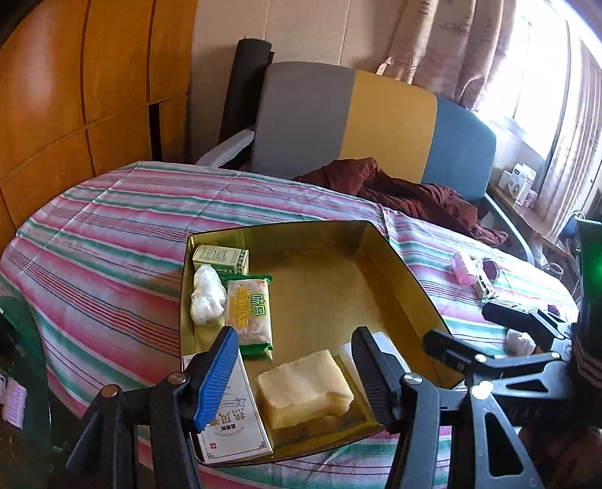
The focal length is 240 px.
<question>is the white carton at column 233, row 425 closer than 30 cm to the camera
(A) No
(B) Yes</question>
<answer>B</answer>
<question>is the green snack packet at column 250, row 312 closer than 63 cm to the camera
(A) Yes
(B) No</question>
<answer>A</answer>
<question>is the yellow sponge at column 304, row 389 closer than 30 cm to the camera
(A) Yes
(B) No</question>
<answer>A</answer>
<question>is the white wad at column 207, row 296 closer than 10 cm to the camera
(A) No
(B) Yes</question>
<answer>A</answer>
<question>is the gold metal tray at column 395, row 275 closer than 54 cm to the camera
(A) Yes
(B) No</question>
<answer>A</answer>
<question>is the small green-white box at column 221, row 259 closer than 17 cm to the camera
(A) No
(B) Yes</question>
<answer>A</answer>
